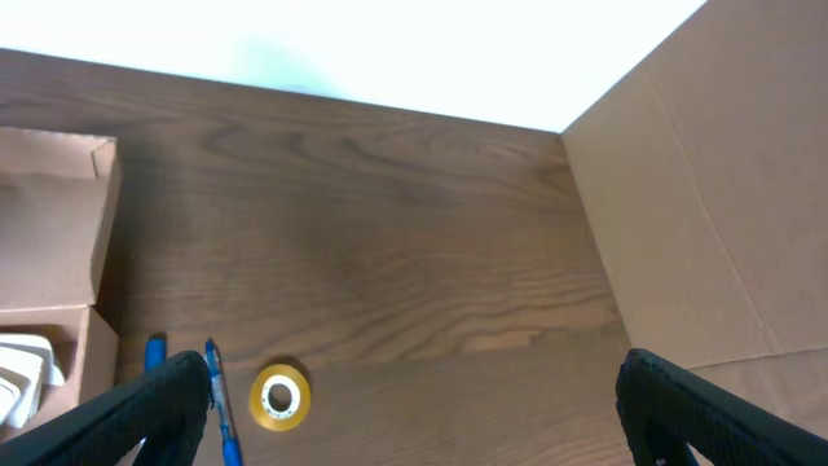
**Question:** I'm about to grab the tape roll at pixel <277, 418>. How wide is it? Give it in centimeters.
**Answer:** 5.5 cm

**Question:** What depth does the camera see the tape roll at pixel <277, 418> at? Give it in centimeters.
**Answer:** 37.5 cm

**Question:** distance camera the box at pixel <696, 148>
Give it in centimeters.
**Answer:** 52.2 cm

